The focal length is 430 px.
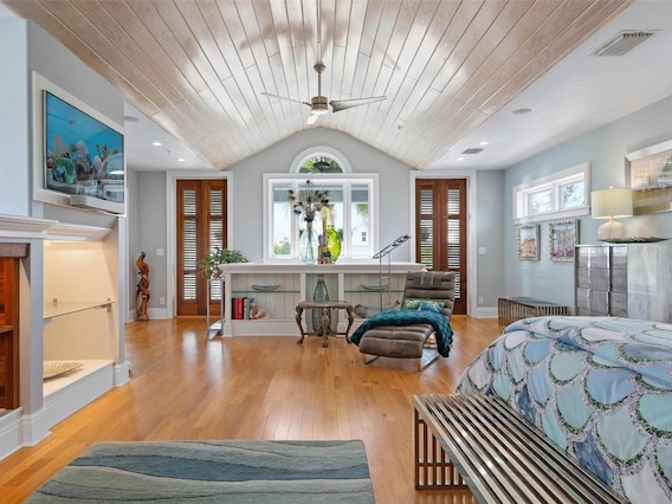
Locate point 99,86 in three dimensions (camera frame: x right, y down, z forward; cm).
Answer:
(-187, -131, 332)

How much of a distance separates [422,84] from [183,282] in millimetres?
5213

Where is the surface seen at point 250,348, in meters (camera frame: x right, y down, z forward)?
(-1.02, 1.14, 5.02)

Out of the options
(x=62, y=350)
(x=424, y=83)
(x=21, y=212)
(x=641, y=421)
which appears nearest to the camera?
(x=641, y=421)

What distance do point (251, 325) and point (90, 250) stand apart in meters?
2.59

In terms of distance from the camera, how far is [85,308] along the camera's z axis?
131 inches

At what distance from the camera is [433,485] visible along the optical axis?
2.05 meters

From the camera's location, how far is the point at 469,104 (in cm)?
445

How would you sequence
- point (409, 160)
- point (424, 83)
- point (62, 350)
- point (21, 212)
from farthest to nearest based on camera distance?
point (409, 160), point (424, 83), point (62, 350), point (21, 212)

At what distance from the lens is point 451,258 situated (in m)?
7.64

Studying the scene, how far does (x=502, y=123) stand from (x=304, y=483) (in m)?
4.24

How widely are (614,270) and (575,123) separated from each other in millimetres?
1698

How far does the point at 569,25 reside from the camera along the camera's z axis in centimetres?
287

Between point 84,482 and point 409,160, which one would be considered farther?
point 409,160

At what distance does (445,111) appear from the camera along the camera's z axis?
4877mm

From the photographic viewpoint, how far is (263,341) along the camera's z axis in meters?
5.43

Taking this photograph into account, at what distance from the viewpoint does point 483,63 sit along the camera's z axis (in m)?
3.62

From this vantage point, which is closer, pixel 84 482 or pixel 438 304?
pixel 84 482

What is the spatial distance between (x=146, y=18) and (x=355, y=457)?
319 centimetres

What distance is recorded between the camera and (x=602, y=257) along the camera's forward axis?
179 inches

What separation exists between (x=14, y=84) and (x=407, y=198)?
5.97 metres

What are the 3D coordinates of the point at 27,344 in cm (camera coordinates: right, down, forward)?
(-188, 57, 253)
